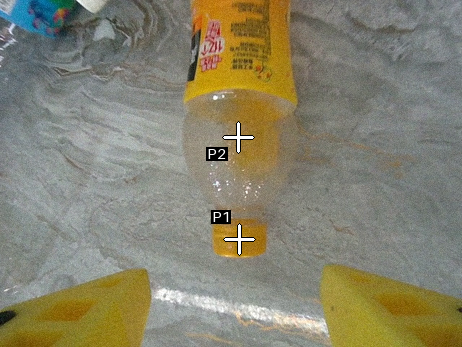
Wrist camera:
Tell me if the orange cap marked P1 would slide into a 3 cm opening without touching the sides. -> yes
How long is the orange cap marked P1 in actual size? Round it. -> 3 cm
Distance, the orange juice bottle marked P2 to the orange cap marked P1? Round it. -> 5 cm
